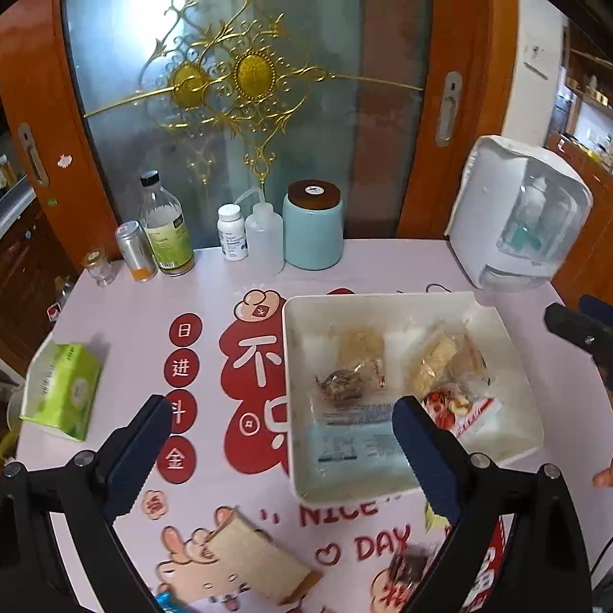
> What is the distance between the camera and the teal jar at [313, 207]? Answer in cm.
42 cm.
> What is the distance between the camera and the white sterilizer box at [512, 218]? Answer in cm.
34 cm.
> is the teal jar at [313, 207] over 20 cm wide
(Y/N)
N.
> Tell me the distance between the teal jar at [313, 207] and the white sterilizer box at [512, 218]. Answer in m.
0.35 m.
